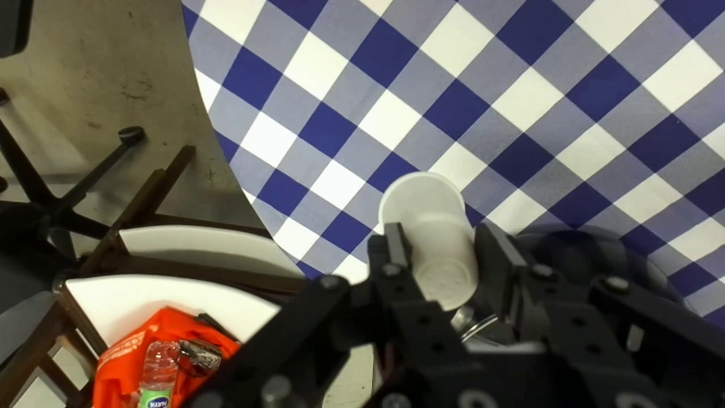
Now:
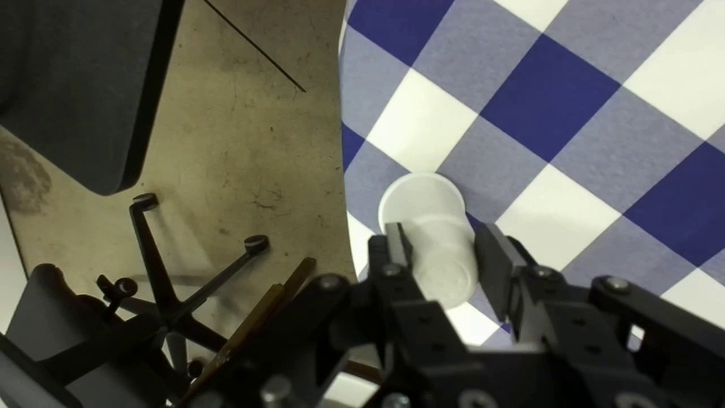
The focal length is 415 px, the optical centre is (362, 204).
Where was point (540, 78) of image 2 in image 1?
out of view
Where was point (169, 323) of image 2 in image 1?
[51, 214]
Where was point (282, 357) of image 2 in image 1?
on the gripper
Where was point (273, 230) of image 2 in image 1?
[148, 121]
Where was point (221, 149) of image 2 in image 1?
[74, 36]
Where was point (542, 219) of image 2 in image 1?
[308, 68]
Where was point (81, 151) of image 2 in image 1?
out of view
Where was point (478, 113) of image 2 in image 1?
out of view
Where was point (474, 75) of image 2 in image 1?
out of view
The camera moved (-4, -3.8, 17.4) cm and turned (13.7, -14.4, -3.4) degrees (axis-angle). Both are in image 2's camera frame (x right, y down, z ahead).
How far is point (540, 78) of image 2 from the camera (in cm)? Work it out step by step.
Same point in image 1: out of view, so can't triangulate
Depth ≈ 19.3 cm
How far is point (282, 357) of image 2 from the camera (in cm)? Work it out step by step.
Same point in image 1: it moves with the camera, so can't triangulate
Depth ≈ 9.2 cm
